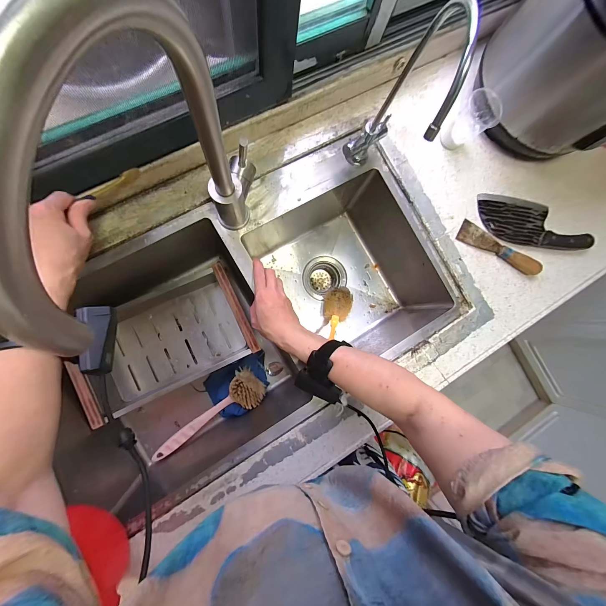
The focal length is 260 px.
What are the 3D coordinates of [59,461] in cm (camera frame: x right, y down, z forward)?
(-37.4, 24.4, 40.4)

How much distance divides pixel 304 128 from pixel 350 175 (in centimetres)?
11.7

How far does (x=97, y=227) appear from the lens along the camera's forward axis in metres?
0.41

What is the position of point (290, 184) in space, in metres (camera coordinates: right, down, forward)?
(-0.022, -0.213, 0.473)

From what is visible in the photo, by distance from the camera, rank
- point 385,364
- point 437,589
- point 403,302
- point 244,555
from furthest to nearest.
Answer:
1. point 403,302
2. point 385,364
3. point 244,555
4. point 437,589

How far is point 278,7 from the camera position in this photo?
0.938ft

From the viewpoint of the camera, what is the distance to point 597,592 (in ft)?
0.47

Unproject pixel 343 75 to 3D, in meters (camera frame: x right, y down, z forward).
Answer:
(0.066, -0.373, 0.431)

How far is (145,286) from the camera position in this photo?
1.949 feet

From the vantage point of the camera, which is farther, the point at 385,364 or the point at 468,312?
the point at 468,312

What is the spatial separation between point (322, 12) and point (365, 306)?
532 millimetres

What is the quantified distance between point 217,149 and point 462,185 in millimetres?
491

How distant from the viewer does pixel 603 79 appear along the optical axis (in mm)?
408

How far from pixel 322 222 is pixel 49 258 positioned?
53.0cm

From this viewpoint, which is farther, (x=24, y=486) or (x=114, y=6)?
(x=24, y=486)

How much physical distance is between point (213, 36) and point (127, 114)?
0.580 feet

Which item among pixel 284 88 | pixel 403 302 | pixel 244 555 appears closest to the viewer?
pixel 244 555

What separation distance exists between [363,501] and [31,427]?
0.31 meters

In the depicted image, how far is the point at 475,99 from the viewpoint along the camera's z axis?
0.49m

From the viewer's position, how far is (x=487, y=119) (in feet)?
1.56

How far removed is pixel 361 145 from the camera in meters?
0.45

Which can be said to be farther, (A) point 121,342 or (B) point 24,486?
(A) point 121,342

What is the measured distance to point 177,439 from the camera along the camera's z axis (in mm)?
569
